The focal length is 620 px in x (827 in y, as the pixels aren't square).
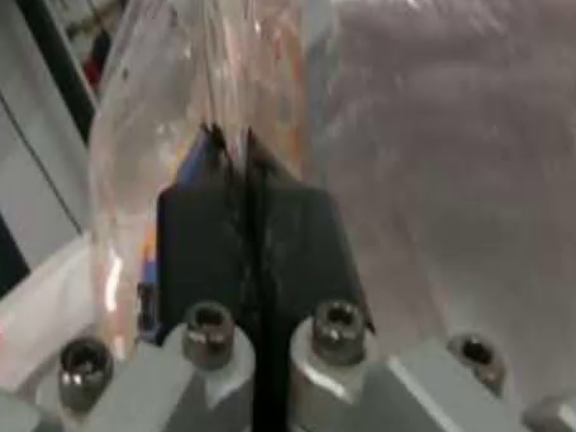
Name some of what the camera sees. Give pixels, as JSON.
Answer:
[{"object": "tray", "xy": [544, 184]}]

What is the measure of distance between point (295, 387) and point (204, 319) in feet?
0.051

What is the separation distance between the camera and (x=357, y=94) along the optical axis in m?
0.248

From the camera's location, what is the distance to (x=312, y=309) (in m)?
0.103

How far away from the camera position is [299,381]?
9.3cm

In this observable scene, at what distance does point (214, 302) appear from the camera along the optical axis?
0.101 meters

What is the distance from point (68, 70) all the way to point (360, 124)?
114.5 cm

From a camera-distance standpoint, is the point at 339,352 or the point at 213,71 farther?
the point at 213,71

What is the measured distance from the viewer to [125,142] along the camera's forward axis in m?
0.166

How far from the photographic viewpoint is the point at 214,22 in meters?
0.147

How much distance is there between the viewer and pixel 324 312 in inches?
3.86

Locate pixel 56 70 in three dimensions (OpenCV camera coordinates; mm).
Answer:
(-497, -235, 1261)

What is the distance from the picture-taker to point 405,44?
0.234 metres

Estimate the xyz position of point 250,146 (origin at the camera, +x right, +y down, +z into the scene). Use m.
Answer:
(-0.009, -0.012, 0.137)

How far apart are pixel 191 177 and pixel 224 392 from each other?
4.8cm
